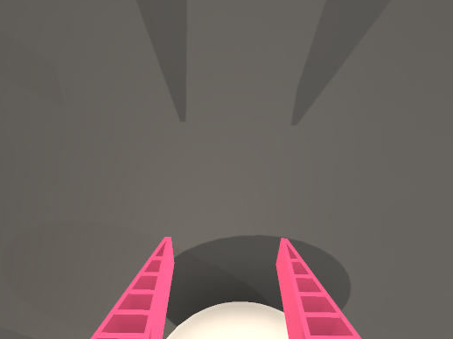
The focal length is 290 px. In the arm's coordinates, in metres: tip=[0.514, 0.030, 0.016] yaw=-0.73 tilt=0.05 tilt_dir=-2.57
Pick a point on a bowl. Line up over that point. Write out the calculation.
Bowl: pixel (226, 331)
Spot straight below the gripper: (226, 185)
Gap right in the picture: about 0.003 m
Gap up in the picture: about -0.086 m
Picture right, in the arm's axes = (cos(yaw), sin(yaw)) = (cos(-0.73), sin(-0.73)) = (0.745, -0.667)
Picture up, in the arm's axes = (-sin(yaw), cos(yaw)) = (0.667, 0.745)
Move = gap right * picture right + gap up * picture up = 0.003 * (0.745, -0.667) + (-0.086) * (0.667, 0.745) = (-0.055, -0.066) m
Target = tip + move = (0.514, 0.030) + (-0.055, -0.066) = (0.459, -0.036) m
Length of the move = sqrt((-0.055)^2 + (-0.066)^2) = 0.086 m
Lined up to begin with (within 0.02 m)? 0.086 >= 0.02, so no
